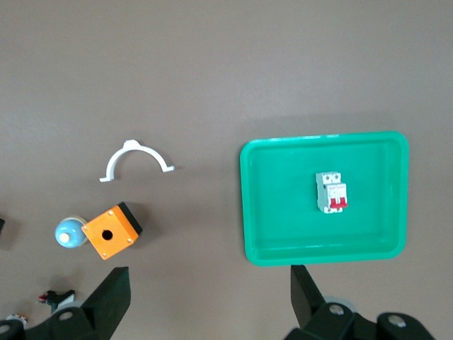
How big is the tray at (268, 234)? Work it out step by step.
True size ≈ 33.5 cm
Edges: (242, 204), (407, 194)
Apparent size = √((407 - 242)² + (204 - 194)²) = 165 px
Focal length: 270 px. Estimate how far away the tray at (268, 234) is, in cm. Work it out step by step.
Depth = focal length · true size / apparent size = 270 · 33.5 / 165 = 54.8 cm
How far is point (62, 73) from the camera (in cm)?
53.8
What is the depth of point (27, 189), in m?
0.57
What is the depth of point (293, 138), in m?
0.54
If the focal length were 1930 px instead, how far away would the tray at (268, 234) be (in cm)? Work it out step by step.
Depth = focal length · true size / apparent size = 1930 · 33.5 / 165 = 391.8 cm
